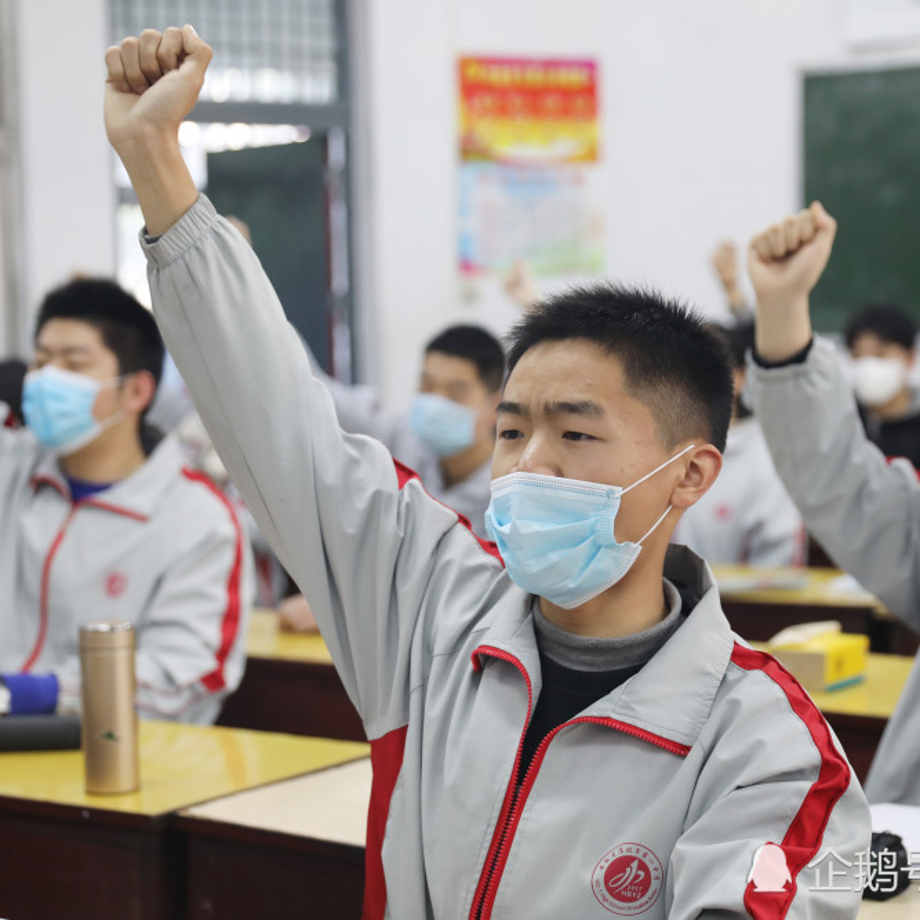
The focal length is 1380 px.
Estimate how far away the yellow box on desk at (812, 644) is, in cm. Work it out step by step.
Endpoints: (775, 635), (864, 678)
Actual size ≈ 18.1 cm
Size in pixels = sqrt((864 - 775)^2 + (678 - 635)^2) = 99 px
Distance = focal length * actual size / size in pixels = 1380 * 18.1 / 99 = 252.3 cm
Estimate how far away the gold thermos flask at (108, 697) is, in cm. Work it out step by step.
Endpoints: (106, 622), (111, 794)
Actual size ≈ 23.2 cm
Size in pixels = sqrt((111 - 106)^2 + (794 - 622)^2) = 172 px
Distance = focal length * actual size / size in pixels = 1380 * 23.2 / 172 = 186.1 cm
